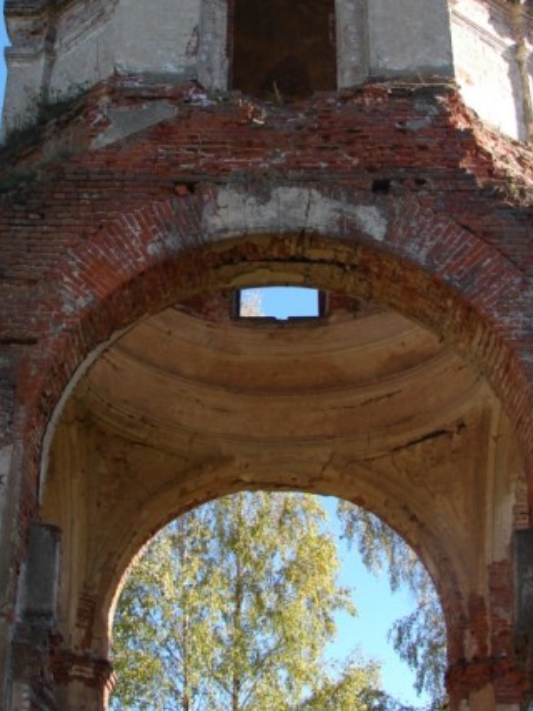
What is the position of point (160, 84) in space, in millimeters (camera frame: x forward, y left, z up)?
(10538, 830, 2130)

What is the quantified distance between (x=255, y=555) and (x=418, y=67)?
35.2 ft

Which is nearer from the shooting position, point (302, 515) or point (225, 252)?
point (225, 252)

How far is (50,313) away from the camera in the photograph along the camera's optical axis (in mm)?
9151

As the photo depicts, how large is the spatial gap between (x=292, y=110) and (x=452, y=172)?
4.36 ft

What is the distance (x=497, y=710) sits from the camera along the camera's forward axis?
12.4 metres

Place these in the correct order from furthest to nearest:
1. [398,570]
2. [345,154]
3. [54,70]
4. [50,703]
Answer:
[398,570] > [54,70] > [345,154] > [50,703]

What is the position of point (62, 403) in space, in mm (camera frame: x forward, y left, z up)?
(9489, 1425, -336)

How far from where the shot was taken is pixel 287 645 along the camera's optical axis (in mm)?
19209

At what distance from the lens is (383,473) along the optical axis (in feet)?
45.3

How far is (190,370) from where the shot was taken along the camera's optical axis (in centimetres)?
1353

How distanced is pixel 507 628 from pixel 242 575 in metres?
7.73

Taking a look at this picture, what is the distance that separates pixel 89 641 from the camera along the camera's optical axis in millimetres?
12817

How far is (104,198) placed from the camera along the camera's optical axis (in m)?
9.68

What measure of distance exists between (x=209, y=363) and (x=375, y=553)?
7094mm

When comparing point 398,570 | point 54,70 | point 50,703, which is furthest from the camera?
point 398,570

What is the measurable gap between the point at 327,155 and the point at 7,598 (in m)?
3.95

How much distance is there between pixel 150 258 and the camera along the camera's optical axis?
946 cm

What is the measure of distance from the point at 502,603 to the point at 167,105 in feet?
18.9

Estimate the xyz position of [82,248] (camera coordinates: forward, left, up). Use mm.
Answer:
(9433, 1286, 745)

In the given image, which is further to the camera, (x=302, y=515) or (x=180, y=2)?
(x=302, y=515)

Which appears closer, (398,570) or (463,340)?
(463,340)

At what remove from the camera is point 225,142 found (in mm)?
10061
